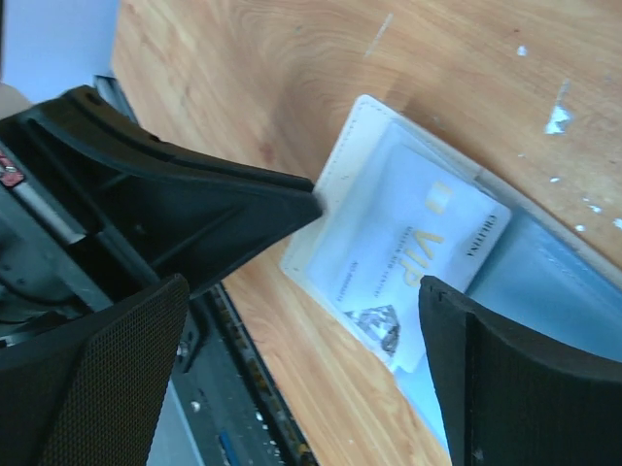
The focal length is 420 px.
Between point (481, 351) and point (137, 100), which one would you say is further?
point (137, 100)

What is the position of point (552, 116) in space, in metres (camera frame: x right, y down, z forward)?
(0.083, -0.040, 0.140)

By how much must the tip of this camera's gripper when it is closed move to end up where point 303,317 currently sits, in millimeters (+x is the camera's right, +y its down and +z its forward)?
(-1, 33, 106)

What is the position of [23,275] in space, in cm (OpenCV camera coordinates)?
(-12.6, 1.9, 18.5)

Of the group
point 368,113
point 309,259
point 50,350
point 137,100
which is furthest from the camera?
point 137,100

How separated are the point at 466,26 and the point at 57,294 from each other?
0.698 ft

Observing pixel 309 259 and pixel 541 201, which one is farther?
pixel 309 259

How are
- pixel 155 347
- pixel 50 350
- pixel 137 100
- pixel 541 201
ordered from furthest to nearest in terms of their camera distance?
pixel 137 100 > pixel 541 201 > pixel 155 347 > pixel 50 350

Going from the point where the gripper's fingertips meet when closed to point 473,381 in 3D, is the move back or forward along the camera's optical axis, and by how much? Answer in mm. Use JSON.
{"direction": "back", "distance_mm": 53}

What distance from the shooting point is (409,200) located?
0.170 metres

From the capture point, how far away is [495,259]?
15.6 cm

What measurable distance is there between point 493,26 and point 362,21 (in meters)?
0.069

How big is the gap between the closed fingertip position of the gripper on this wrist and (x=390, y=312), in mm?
53

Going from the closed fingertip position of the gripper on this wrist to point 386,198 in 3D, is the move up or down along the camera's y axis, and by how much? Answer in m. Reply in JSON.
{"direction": "up", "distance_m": 0.033}

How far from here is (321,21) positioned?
22.4cm

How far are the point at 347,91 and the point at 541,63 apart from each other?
95 mm

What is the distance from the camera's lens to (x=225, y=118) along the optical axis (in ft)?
1.016

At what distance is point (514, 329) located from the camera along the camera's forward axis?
9.3 centimetres

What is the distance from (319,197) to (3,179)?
0.125m

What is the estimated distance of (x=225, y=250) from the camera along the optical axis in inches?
7.78

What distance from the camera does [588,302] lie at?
134mm

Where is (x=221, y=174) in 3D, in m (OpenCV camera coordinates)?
(-0.040, -0.026, 0.189)

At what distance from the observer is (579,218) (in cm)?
13.6

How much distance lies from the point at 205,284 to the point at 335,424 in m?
0.115

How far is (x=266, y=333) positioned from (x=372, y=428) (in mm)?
100

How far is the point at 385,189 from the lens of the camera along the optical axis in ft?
0.581

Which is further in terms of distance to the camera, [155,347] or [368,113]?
[368,113]
